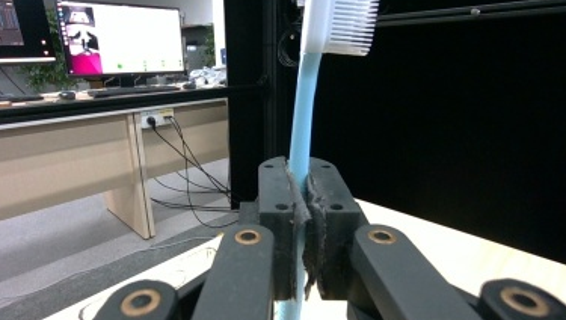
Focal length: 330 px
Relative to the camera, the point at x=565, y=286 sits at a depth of 42.2cm.
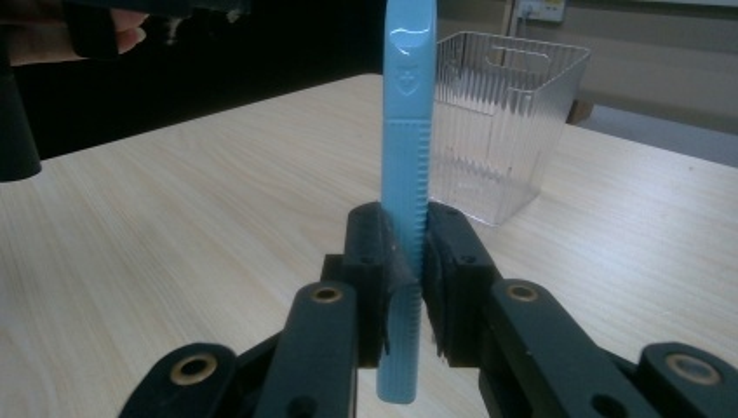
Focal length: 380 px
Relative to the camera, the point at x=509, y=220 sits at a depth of 29.1cm.
